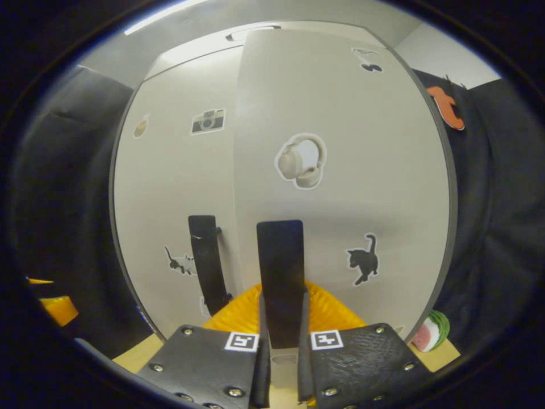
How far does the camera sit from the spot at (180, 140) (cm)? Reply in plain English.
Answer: The spot at (180, 140) lies at roughly 18.9 centimeters from the camera.
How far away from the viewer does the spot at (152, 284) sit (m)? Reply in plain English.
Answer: The depth of the spot at (152, 284) is 0.202 meters.
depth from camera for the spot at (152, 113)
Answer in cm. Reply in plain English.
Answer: Looking through the camera, the spot at (152, 113) is about 19.9 centimeters away.
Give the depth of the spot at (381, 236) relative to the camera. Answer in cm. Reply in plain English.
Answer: Relative to the camera, the spot at (381, 236) sits at a depth of 14.9 centimeters.
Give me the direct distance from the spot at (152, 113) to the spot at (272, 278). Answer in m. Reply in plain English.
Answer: Taking depth into account, the spot at (152, 113) and the spot at (272, 278) are 0.295 meters apart.
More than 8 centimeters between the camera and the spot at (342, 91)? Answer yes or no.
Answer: yes
